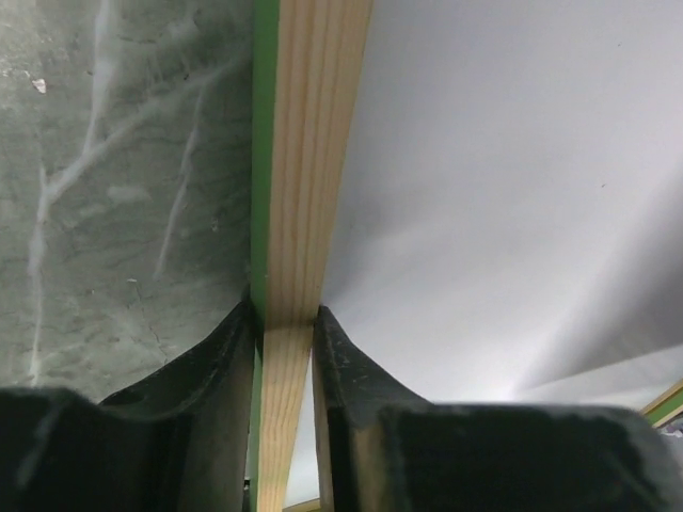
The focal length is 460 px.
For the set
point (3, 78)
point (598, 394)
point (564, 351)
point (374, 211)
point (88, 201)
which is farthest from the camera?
point (598, 394)

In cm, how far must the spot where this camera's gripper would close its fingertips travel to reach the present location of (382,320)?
4.4

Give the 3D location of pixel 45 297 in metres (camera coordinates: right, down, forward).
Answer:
(-0.081, 0.011, 0.119)

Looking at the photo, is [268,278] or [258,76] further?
[268,278]

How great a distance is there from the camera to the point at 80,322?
131mm

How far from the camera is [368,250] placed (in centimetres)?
14.4

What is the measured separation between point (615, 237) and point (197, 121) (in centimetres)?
16.2

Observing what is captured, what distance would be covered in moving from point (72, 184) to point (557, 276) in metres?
0.176

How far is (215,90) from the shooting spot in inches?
3.72

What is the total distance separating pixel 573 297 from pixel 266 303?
15.1 centimetres

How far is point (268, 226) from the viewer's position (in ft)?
0.346

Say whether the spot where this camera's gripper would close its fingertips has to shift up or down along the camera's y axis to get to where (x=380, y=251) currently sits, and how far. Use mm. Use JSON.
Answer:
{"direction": "up", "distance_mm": 20}

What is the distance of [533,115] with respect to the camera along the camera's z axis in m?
0.125

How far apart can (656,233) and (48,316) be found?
0.726 ft

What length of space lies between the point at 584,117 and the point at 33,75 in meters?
0.134

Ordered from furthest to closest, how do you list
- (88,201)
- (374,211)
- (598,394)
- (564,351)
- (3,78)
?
(598,394)
(564,351)
(374,211)
(88,201)
(3,78)

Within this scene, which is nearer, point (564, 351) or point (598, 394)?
point (564, 351)

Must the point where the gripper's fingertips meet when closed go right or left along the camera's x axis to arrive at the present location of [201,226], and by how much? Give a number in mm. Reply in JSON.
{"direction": "left", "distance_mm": 19}

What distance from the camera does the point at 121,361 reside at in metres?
0.150

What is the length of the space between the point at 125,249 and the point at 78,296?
22mm

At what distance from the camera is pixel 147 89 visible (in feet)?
0.294

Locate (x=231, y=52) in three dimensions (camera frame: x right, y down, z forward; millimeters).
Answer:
(-22, -41, 90)

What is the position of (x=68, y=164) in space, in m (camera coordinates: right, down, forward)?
(-0.059, -0.020, 0.095)

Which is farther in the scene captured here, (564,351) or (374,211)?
(564,351)

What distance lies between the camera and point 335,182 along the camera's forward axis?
102 mm

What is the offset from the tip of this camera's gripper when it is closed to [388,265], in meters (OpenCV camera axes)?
(0.033, -0.015, 0.004)

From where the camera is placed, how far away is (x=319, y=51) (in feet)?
0.267
